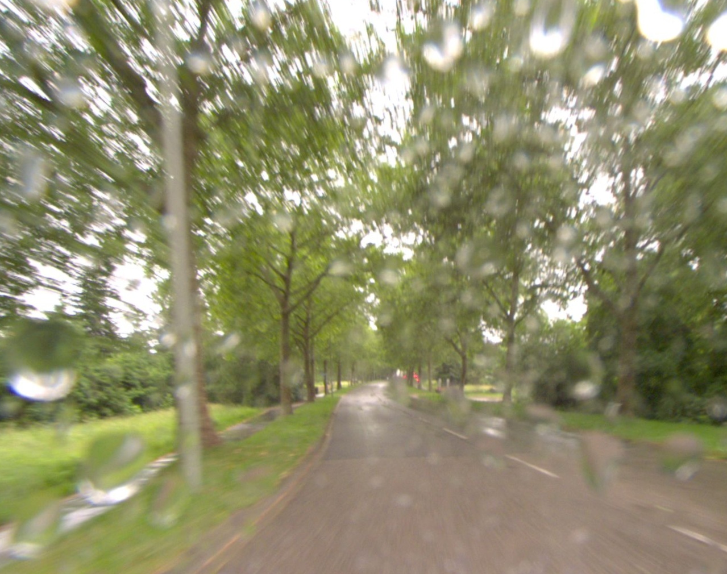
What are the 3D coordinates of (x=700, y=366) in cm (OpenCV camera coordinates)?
(1900, 429, 2720)

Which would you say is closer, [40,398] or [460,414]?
[460,414]

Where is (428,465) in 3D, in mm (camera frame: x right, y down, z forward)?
(1278, 3388, 9441)

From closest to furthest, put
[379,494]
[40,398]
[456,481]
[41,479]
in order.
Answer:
[379,494]
[456,481]
[41,479]
[40,398]

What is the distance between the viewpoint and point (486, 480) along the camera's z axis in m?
7.79

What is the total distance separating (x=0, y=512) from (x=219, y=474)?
8607 millimetres

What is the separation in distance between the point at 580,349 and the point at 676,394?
854cm

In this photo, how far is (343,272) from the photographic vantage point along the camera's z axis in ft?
103

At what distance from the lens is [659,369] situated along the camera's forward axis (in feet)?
81.9

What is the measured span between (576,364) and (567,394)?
2398mm

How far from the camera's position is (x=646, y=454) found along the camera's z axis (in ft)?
32.6

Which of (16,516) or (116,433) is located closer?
(16,516)

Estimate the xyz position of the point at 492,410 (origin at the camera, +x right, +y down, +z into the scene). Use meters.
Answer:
(6.26, 5.82, 23.63)

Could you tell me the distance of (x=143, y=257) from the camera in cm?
752

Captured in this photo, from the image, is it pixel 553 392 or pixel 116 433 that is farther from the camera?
pixel 553 392

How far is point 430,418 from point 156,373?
3367cm

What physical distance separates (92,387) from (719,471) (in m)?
40.8

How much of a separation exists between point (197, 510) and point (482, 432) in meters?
10.6

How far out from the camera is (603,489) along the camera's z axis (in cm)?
683

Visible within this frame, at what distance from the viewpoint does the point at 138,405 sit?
4231cm

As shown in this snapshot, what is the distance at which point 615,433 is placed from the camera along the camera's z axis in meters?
12.7

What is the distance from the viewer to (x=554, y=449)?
10936 mm

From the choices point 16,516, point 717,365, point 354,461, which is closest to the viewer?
point 354,461
